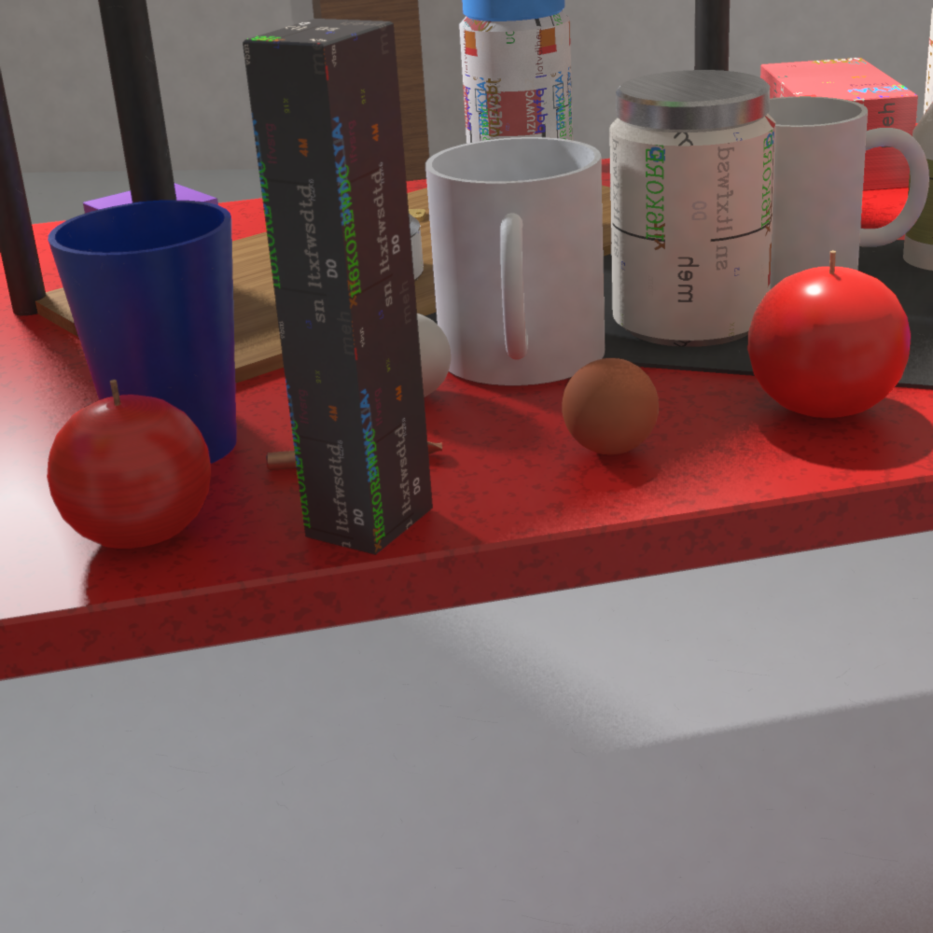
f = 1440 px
- quick check: the ball @ (610, 406) or the box @ (342, 274) closer to cam?
a) the ball
b) the box
- b
- Give the 3D distance separating the box @ (342, 274) and the spot at (106, 572).
a) 8.8 cm
b) 15.9 cm
c) 4.8 cm
d) 2.6 cm
- b
- Could you estimate how far the mug @ (515, 239) is from the camera?
a) 39.8 cm
b) 65.8 cm
- b
- Estimate, in the real 3D scene, the distance from the jar @ (691, 205) to the spot at (509, 132).
a) 27.6 cm
b) 18.2 cm
c) 63.5 cm
d) 41.8 cm
- b
- Say the depth of the spot at (757, 152).
a) 41.1 cm
b) 121.9 cm
c) 70.8 cm
- c
- Please give distance of the ball @ (610, 406) from the mug @ (515, 239).
a) 9.5 cm
b) 14.2 cm
c) 21.2 cm
d) 6.3 cm
- a
